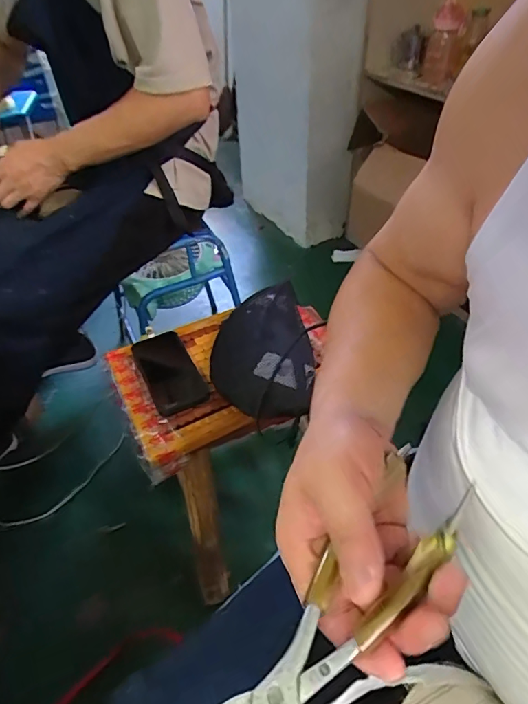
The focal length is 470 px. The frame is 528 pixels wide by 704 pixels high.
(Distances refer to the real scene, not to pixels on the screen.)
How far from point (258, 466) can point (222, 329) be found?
42.7cm

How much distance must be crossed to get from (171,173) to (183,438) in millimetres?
487

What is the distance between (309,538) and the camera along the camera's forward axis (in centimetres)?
25.0

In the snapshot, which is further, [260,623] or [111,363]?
[111,363]

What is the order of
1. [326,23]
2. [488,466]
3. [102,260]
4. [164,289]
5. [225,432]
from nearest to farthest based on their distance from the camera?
1. [488,466]
2. [225,432]
3. [102,260]
4. [164,289]
5. [326,23]

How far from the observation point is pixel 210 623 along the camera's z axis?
42.7 cm

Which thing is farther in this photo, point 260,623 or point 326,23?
point 326,23

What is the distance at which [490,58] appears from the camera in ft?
0.870

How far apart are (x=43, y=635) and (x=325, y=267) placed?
1.256 metres

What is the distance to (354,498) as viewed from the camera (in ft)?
0.789

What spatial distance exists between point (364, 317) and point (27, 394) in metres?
0.929

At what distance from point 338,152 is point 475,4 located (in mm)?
502

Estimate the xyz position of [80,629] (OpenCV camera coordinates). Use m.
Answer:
(-0.352, 0.532, 0.900)

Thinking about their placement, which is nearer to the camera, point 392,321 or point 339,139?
point 392,321

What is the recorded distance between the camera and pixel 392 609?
22.6 cm

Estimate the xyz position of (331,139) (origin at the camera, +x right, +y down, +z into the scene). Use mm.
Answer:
(208, -651, 1440)

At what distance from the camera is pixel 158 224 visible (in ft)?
2.783

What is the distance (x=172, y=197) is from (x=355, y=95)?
884 millimetres

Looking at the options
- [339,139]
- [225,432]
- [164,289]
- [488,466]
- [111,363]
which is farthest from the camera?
[339,139]

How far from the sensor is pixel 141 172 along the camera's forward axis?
786mm

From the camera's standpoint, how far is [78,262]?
0.827 metres

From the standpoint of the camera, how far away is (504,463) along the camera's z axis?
299 millimetres

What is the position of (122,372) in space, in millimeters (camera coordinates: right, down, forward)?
(-223, 33, 740)
